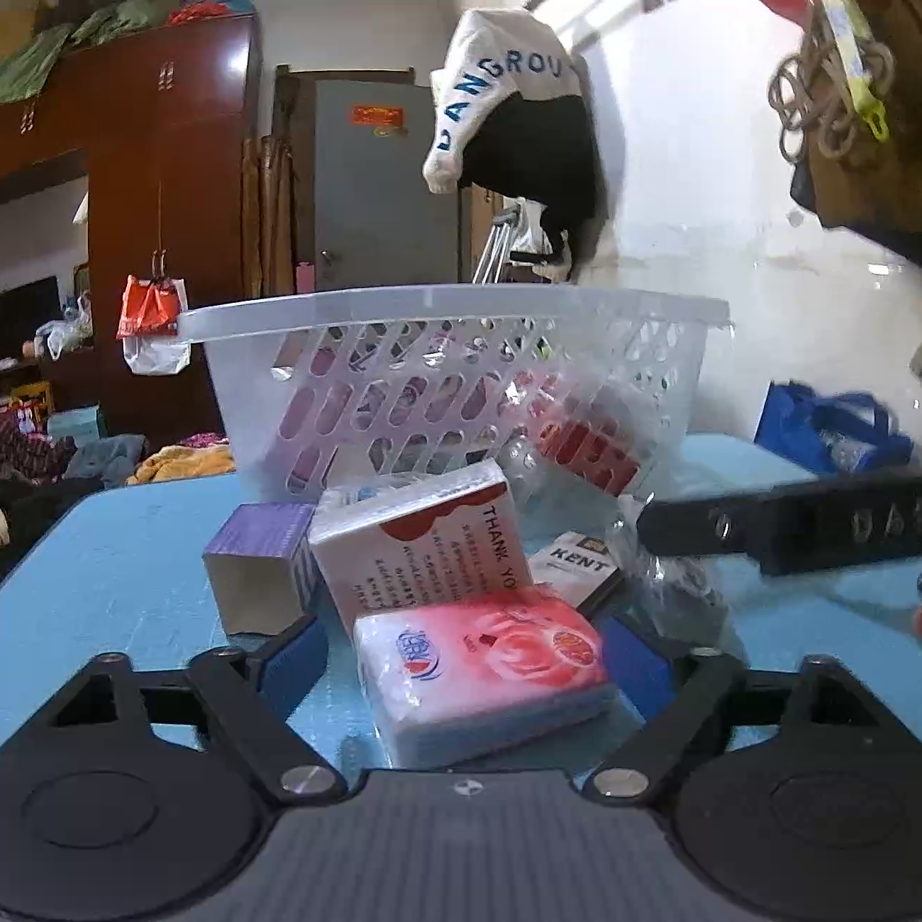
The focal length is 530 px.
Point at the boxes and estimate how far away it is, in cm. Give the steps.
Pixel: (421, 554)
Edges: (319, 566), (515, 514)
Size in the image = sqrt((515 - 319)^2 + (566 - 514)^2) = 203 px
Actual size: about 7.0 cm
Distance = focal length * actual size / size in the image = 530 * 7.0 / 203 = 18.3 cm
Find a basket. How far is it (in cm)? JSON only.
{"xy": [435, 368], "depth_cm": 22.5}
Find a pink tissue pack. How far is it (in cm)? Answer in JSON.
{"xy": [485, 674], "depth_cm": 14.4}
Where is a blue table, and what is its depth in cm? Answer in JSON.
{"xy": [109, 568], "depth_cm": 25.2}
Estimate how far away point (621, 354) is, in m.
0.241
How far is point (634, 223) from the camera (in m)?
1.138
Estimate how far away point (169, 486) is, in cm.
36.5
